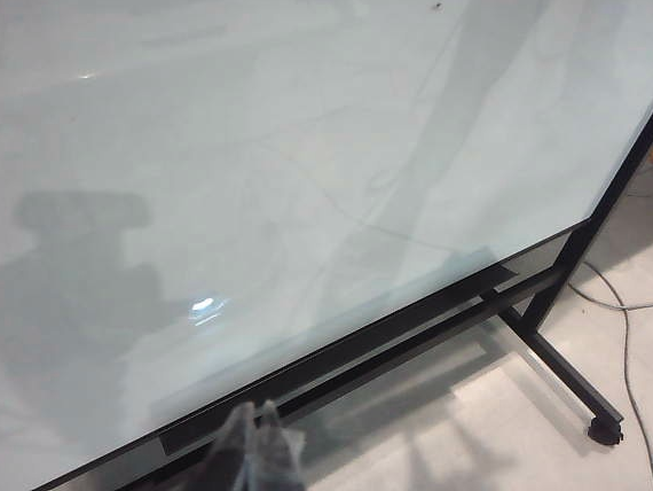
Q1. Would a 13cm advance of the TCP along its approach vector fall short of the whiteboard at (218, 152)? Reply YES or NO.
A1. YES.

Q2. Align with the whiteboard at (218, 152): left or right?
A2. That's left.

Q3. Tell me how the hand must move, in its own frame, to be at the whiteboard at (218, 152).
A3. You'd move 6.4cm to the left, 7.3cm down and 31.5cm forward.

